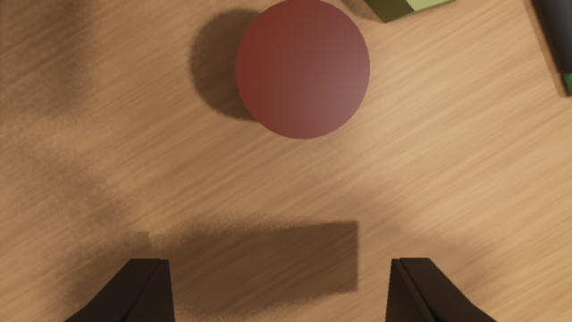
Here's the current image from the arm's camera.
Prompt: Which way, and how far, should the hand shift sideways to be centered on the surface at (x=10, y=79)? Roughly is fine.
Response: Left 7 cm

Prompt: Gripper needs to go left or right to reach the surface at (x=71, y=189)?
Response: Left

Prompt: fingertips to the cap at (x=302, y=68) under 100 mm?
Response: Yep

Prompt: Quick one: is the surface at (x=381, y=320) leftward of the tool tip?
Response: Nope

